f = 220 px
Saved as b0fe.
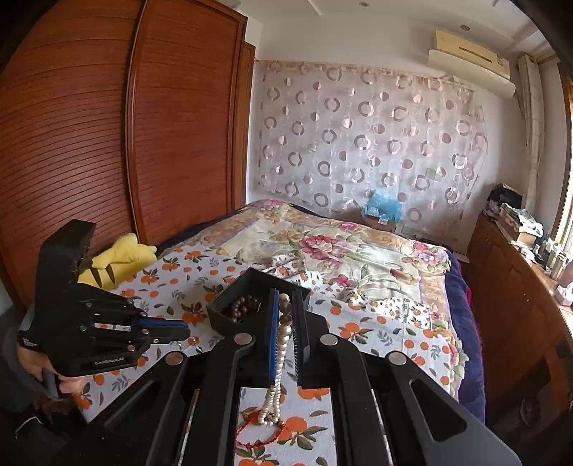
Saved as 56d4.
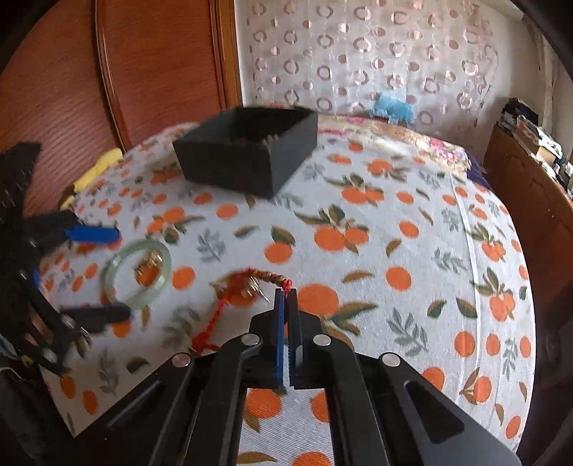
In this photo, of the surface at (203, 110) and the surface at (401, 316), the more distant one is the surface at (203, 110).
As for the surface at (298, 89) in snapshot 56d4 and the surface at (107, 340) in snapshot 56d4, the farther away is the surface at (298, 89) in snapshot 56d4.
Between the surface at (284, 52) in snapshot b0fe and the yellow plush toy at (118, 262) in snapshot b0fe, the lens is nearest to the yellow plush toy at (118, 262) in snapshot b0fe.
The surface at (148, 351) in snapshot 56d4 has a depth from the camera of 11.7 centimeters.
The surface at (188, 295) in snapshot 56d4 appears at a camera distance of 14.6 centimeters.
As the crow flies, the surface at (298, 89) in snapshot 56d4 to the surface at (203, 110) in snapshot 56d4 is 114.2 centimeters.
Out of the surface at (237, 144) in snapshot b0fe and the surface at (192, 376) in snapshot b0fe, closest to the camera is the surface at (192, 376) in snapshot b0fe.
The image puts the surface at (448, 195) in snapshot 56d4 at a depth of 21.2 centimeters.
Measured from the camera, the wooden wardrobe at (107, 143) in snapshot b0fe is 61.7 centimeters away.
